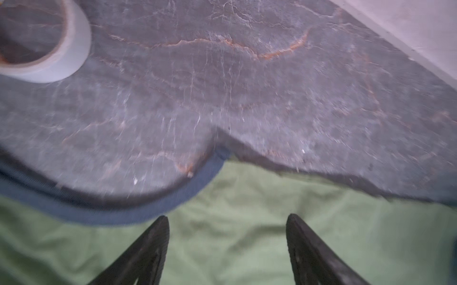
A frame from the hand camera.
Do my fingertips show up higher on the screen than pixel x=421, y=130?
No.
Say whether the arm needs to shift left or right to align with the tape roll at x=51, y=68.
Compared with the jaws, the tape roll at x=51, y=68 is off to the left.
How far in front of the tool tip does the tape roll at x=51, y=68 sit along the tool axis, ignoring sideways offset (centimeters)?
Looking down the gripper's axis, the fingertips are behind the tape roll at x=51, y=68 by 9.4 centimeters.
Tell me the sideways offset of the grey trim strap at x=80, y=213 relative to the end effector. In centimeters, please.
The off-center distance of the grey trim strap at x=80, y=213 from the gripper centerline is 15.0 centimeters left.
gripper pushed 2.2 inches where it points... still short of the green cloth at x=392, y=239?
Yes
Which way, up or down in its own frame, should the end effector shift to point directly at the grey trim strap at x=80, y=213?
For pointing at the grey trim strap at x=80, y=213, the required vertical shift in the gripper frame is down.
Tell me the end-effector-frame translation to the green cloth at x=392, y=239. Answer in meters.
In the end effector's own frame, reaching the green cloth at x=392, y=239 takes a move of 0.255 meters right, 0.153 meters down and 0.088 meters forward.
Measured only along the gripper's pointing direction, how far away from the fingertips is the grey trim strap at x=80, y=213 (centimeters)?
The approach depth from the fingertips to the grey trim strap at x=80, y=213 is about 5.4 centimeters.
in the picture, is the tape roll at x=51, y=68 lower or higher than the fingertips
The tape roll at x=51, y=68 is higher in the picture.
